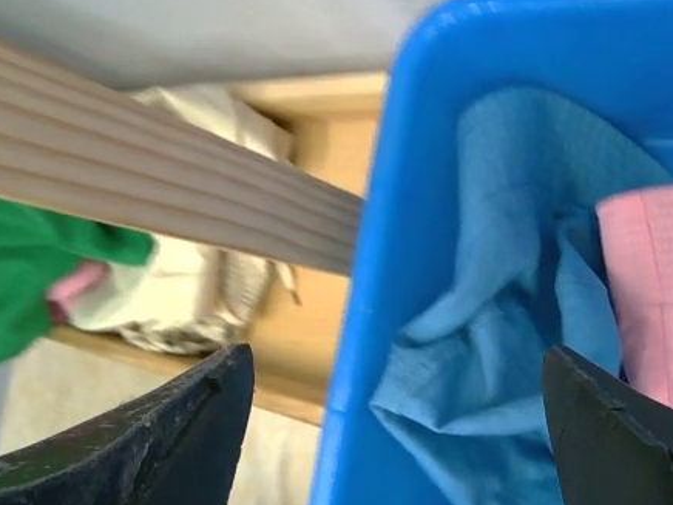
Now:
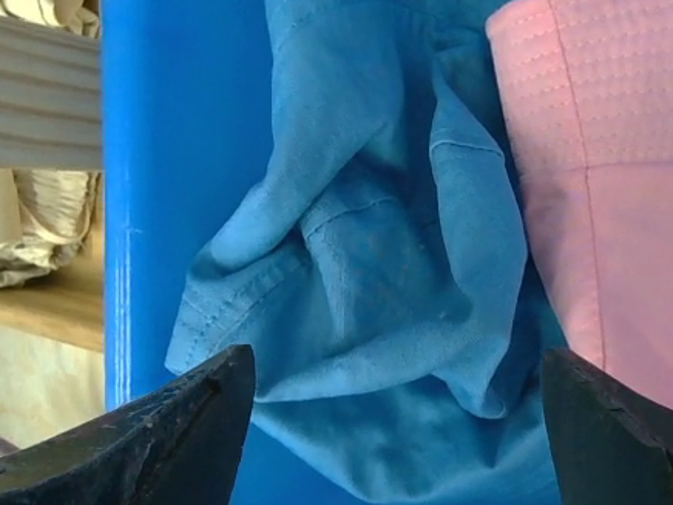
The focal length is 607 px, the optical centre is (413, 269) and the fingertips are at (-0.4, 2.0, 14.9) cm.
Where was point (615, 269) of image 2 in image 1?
out of view
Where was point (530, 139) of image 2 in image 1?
[624, 283]
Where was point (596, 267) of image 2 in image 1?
[666, 369]
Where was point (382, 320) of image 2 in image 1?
[517, 389]
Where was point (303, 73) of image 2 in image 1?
[487, 227]
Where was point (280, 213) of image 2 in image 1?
[461, 311]
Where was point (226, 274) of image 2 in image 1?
[417, 346]
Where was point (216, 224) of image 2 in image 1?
[413, 314]
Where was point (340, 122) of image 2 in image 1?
[506, 258]
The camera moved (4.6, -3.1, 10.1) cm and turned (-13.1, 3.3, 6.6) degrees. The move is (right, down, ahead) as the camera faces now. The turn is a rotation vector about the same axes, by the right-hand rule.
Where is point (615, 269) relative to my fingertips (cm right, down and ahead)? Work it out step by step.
Match in image 1: out of view, so can't triangulate
Depth ≈ 18.7 cm
Right of the camera = (x - centre x) · depth / focal length = (615 - 413) · 18.7 / 607 = 6.2 cm
Down from the camera = (y - centre y) · depth / focal length = (269 - 269) · 18.7 / 607 = 0.0 cm
Offset = (right, down, depth) - fingertips = (6.2, 0.0, 18.7) - (-0.4, 2.0, 14.9) = (6.6, -2.0, 3.8) cm
Is that point where the fingertips would close? no
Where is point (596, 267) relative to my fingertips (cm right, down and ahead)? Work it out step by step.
Match in image 1: (666, 369)
Lens distortion: small
With the camera's turn undone = (666, 369) rotated by (13.1, -3.3, -6.6) degrees = (626, 202)
Disparity in y = 202 - 267 = -65 px
Pixels from centre = 202 - 269 = -67 px
Depth = (focal length · move down - pixels from centre · move ahead) / disparity = (607 · (-3.1) - (-67) · 10.1) / (-65) = (-1881.7 - (-676.7)) / (-65) = -1205 / (-65) = 18.5 cm
Right of the camera = (x - centre x) · depth / focal length = (596 - 413) · 18.5 / 607 = 5.6 cm
Down from the camera = (y - centre y) · depth / focal length = (267 - 269) · 18.5 / 607 = -0.1 cm
Offset = (right, down, depth) - fingertips = (5.6, -0.1, 18.5) - (-0.4, 2.0, 14.9) = (6.0, -2.1, 3.6) cm
Is that point where the fingertips would close? no
